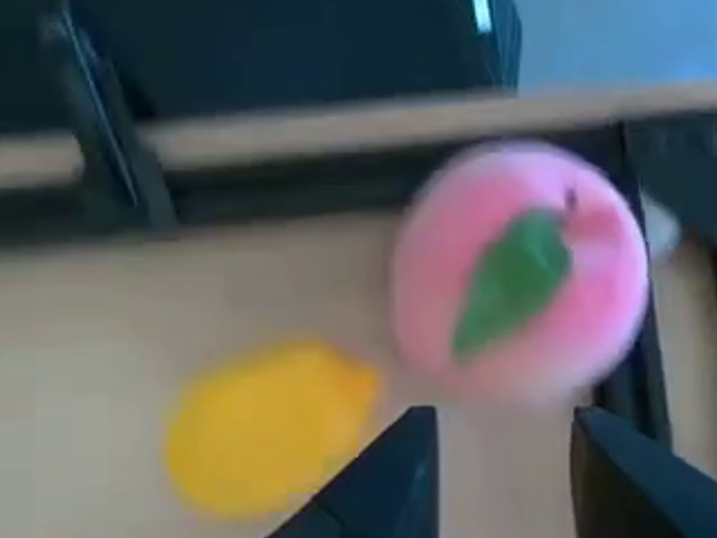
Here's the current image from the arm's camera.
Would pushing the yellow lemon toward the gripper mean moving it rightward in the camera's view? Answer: yes
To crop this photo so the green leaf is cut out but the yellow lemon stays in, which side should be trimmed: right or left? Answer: right
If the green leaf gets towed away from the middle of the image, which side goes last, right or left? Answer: left
